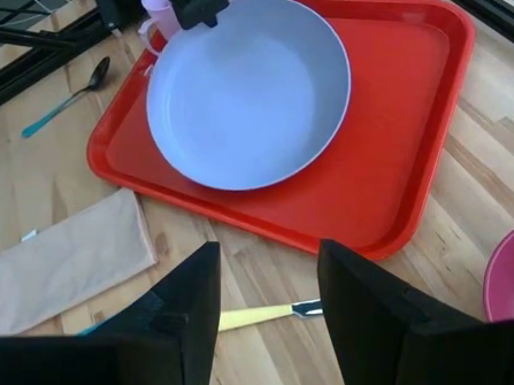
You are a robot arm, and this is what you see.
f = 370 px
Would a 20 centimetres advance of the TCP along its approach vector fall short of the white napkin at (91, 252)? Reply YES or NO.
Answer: YES
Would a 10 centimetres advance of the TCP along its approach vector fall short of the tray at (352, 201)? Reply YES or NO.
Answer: YES
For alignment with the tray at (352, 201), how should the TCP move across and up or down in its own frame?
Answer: 11.8 centimetres to the right, 9.5 centimetres down
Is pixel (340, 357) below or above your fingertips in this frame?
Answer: Below
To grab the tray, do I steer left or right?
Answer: Right
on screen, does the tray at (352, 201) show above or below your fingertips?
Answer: Above
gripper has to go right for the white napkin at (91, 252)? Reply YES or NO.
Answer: NO
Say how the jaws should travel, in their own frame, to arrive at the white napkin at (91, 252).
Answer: 19.4 centimetres to the left, 18.7 centimetres down, 32.7 centimetres forward
